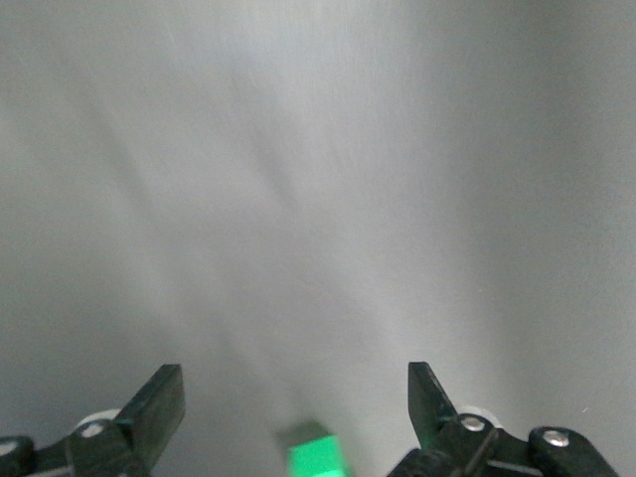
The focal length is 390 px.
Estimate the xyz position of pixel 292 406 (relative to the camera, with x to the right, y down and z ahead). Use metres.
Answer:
(-0.022, 0.125, 0.292)

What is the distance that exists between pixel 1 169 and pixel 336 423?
28.9 cm

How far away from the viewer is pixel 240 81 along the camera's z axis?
23.5 cm

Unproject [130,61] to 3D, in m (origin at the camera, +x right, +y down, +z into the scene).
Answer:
(-0.115, -0.109, 0.230)

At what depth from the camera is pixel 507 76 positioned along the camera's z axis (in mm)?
242

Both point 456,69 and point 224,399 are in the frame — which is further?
point 224,399

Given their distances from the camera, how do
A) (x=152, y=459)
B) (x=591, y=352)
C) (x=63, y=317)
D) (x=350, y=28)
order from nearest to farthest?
(x=152, y=459)
(x=350, y=28)
(x=63, y=317)
(x=591, y=352)

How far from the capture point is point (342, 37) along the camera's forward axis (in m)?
0.232

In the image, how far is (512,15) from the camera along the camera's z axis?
0.233 meters

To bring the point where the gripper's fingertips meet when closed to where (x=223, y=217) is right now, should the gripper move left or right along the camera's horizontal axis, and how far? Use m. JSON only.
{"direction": "left", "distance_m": 0.055}

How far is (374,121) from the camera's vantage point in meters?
0.245

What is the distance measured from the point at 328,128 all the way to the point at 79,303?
0.682ft

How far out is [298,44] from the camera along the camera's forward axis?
23.2 centimetres

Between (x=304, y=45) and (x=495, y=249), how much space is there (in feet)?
0.610

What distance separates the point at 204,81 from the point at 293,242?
0.115 metres

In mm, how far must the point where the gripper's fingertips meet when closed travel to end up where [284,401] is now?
141

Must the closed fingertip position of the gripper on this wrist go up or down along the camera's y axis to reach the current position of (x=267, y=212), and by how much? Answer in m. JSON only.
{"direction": "up", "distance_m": 0.083}

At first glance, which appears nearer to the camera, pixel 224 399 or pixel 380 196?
pixel 380 196

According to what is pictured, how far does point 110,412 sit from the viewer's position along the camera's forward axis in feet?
0.906

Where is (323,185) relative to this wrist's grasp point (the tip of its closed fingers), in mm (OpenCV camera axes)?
(12, -100, 89)

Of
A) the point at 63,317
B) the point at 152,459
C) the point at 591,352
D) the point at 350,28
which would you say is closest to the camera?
the point at 152,459

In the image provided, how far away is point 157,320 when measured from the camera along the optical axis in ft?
0.887

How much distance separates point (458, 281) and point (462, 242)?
1.12 inches

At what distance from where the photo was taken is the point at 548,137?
25.3 centimetres

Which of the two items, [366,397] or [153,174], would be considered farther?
[366,397]

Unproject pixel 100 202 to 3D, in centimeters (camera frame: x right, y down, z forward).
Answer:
(-14.3, -2.6, 24.9)

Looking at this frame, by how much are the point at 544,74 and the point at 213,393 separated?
0.315 metres
